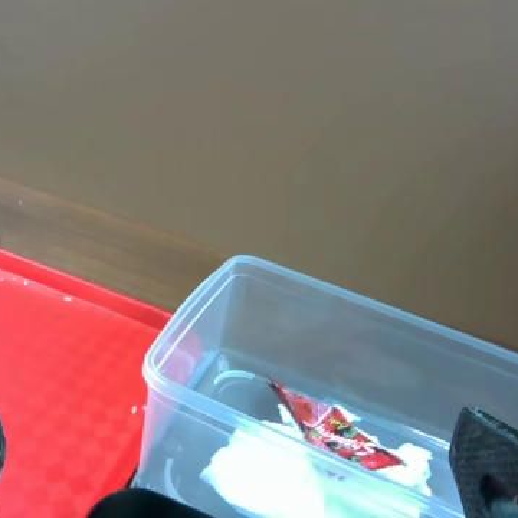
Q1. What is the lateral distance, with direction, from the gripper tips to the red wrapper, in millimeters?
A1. About 67 mm to the right.

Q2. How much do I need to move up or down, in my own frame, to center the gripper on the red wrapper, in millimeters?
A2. Offset is 165 mm down.

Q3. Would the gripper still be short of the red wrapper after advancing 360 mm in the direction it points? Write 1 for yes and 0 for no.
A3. 0

